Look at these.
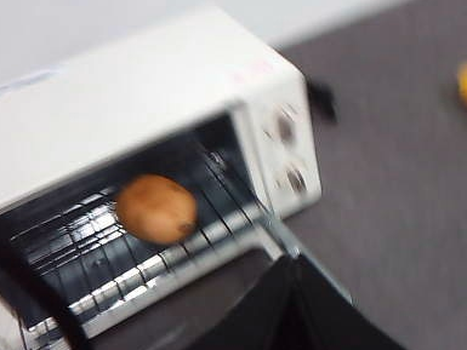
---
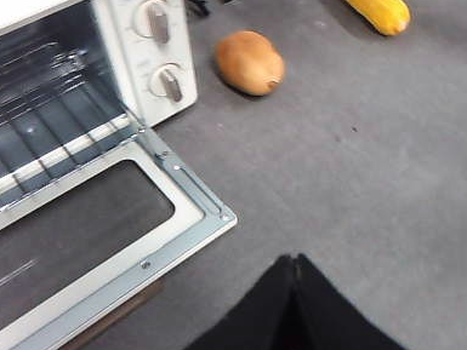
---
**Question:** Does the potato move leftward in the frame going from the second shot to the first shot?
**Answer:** yes

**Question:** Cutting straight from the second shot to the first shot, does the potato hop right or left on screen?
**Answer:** left

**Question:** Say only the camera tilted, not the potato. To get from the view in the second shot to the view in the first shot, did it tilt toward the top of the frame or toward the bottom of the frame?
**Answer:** toward the top of the frame

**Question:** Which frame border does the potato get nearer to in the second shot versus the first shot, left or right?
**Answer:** right

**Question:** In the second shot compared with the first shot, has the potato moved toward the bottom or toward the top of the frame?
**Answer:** toward the top

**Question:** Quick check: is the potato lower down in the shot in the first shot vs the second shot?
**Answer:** yes

